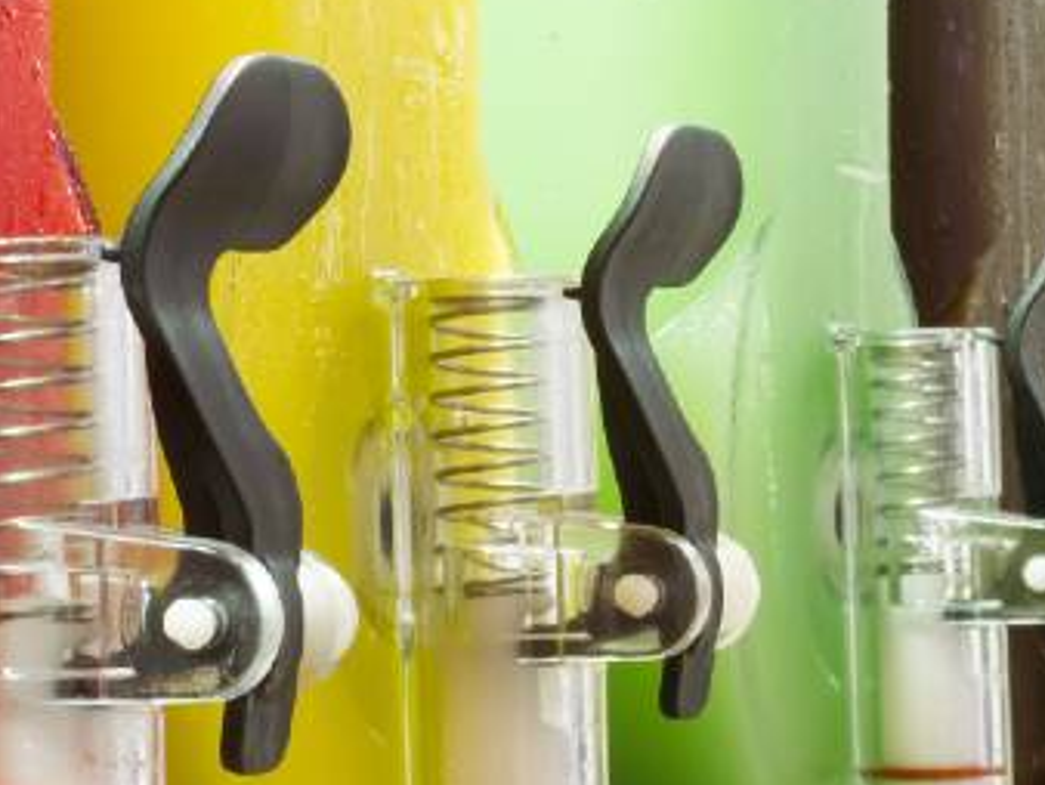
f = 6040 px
Operator: Pixel (x=462, y=344) — depth? I need it in inches.
Robot: 43.1 in
Operator: Could you estimate how far the black lever handle at pixel (x=190, y=356) is from the camera? I need it in inches.
Robot: 37.4 in
Operator: For this image, is the metal coil spring at pixel (x=17, y=409) less than 90 in away from the camera?
Robot: yes
Operator: How far does the camera sit from the dispenser tap at pixel (x=100, y=567)? I need it in inches.
Robot: 36.8 in
Operator: How far from the camera would you say pixel (x=944, y=285) is? I need it in inches.
Robot: 55.5 in
Operator: Determine whether pixel (x=267, y=622) is positioned at a distance of less than 50 in from the camera.
Robot: yes
